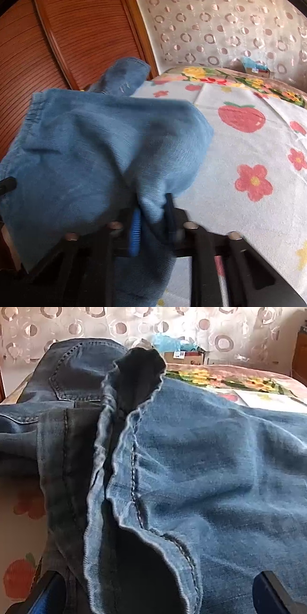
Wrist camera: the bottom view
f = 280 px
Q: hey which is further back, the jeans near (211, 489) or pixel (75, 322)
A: pixel (75, 322)
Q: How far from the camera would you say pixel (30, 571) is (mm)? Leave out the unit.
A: 177
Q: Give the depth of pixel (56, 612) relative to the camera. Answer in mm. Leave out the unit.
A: 92
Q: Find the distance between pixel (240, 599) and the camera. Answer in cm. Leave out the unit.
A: 12.6
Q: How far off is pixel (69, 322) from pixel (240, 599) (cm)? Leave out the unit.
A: 214.0
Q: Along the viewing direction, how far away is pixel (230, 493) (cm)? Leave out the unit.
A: 17.2
